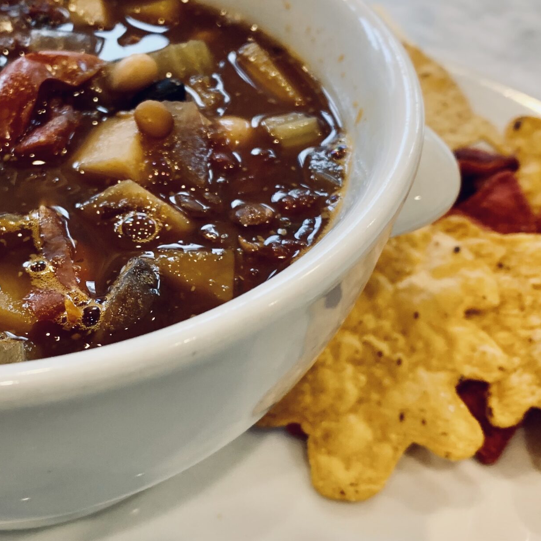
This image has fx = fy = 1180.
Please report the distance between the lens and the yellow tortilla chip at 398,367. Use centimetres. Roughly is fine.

18

